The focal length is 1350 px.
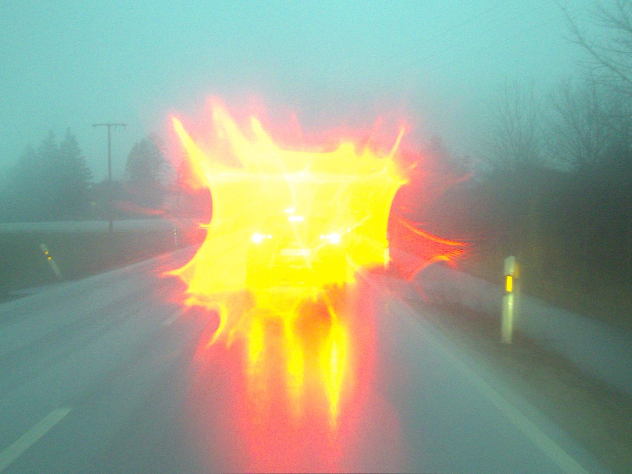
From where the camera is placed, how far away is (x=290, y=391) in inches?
884

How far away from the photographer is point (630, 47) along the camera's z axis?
31.6m

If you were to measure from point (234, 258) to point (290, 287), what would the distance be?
1065 mm

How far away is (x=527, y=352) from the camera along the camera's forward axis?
52.8 feet

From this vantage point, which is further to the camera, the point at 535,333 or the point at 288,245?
the point at 288,245

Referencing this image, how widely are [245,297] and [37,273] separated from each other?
44.3 ft

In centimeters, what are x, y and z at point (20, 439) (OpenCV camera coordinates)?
(-194, 133, 890)

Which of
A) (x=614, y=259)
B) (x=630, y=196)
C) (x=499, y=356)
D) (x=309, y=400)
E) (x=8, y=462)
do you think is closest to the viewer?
(x=8, y=462)

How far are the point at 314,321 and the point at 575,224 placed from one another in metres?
17.5

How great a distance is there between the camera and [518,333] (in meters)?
16.3

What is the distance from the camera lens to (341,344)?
888 inches

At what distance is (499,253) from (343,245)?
6.49 metres

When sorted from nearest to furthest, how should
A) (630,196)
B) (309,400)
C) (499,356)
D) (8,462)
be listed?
(8,462), (499,356), (309,400), (630,196)

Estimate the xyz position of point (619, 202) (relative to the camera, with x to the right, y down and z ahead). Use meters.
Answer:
(8.64, -0.99, 38.43)

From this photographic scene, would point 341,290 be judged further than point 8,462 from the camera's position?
Yes

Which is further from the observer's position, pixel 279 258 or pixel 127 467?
pixel 279 258

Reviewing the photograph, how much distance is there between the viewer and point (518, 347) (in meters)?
16.2

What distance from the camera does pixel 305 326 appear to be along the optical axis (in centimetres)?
2252

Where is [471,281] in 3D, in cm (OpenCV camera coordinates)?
(189, 54, 1648)

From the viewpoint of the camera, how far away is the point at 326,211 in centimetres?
2244

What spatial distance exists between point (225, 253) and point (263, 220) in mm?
844

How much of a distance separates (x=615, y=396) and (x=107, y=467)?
6.09m

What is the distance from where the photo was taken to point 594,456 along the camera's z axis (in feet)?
30.4
